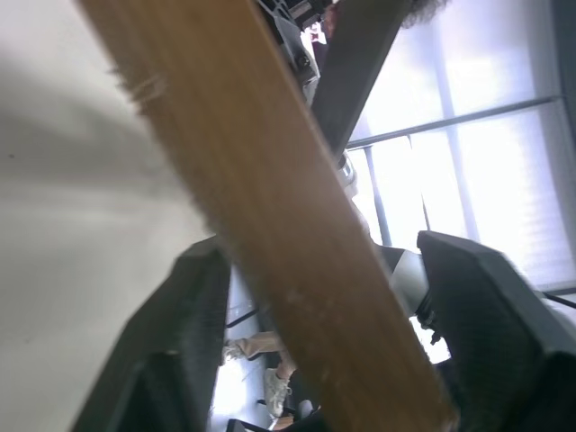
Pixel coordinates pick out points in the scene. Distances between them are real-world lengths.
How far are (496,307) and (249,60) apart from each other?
66 mm

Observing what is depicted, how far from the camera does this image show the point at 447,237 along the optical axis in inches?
3.71

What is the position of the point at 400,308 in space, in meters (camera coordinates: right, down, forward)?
(0.023, 0.018, 0.071)

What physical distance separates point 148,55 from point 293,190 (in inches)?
1.54

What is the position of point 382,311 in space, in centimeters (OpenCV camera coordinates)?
(1.9, 1.9, 7.1)

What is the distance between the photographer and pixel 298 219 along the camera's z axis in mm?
71

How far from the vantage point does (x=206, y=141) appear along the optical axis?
71 millimetres

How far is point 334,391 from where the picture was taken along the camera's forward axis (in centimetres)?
7.3

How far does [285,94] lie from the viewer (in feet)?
0.225

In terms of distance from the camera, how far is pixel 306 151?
7.0 cm

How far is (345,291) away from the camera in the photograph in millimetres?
72

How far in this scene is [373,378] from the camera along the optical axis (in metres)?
0.071

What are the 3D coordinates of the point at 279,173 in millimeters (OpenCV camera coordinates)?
(-2, -9, 70)

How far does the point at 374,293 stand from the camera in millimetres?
71

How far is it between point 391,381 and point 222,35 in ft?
0.248

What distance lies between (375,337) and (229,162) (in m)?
0.046
